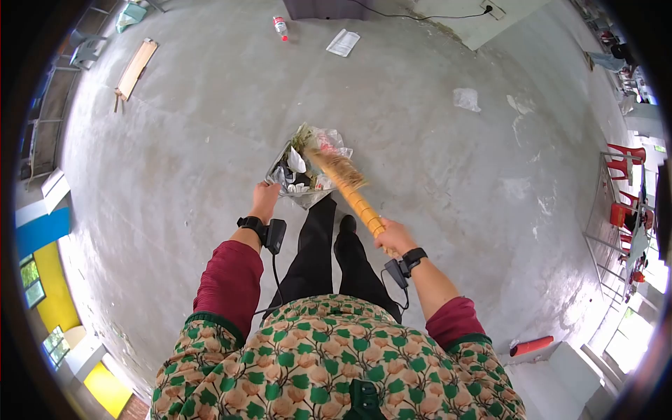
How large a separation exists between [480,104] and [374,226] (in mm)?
1165

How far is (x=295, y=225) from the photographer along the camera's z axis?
3.467ft

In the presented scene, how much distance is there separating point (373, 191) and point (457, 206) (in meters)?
0.53

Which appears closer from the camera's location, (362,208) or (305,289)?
(305,289)

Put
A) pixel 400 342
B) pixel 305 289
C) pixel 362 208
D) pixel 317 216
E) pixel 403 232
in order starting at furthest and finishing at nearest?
pixel 317 216 > pixel 362 208 > pixel 305 289 > pixel 403 232 > pixel 400 342

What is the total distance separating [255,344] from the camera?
0.18 meters

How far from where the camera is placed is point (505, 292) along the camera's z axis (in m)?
1.31

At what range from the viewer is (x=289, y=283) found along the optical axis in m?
0.54

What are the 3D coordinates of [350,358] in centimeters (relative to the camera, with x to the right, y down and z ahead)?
(0.7, 14.7, 18.4)

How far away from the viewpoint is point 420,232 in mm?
1210

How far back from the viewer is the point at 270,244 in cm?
39.8

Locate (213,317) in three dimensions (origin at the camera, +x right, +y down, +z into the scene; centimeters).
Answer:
(-15.8, 12.5, 20.4)

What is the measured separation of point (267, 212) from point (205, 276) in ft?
0.70

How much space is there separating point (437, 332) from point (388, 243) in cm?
22.9

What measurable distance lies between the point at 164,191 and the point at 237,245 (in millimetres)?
1344

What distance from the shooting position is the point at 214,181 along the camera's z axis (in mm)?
1102

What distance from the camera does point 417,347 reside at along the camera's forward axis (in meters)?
0.20

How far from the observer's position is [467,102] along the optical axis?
99.1 cm

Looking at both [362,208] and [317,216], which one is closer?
[362,208]

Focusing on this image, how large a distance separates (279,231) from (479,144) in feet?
4.22

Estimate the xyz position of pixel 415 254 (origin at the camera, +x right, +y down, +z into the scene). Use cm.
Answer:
(14.2, 8.0, 41.1)

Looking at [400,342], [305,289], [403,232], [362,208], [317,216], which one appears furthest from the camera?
[317,216]
